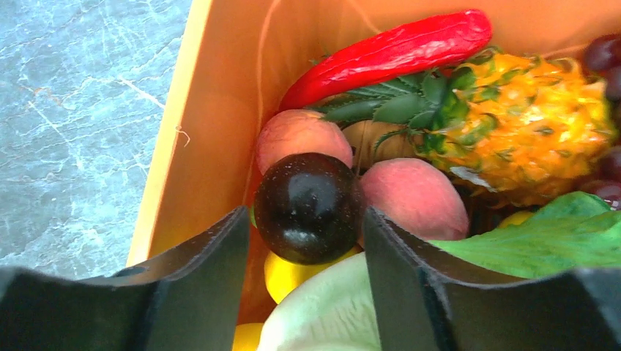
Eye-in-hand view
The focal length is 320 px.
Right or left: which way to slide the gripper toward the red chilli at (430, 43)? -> right
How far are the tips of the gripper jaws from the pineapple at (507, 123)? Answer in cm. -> ~12.1 centimetres
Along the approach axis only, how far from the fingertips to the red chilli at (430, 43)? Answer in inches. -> ~3.6 inches
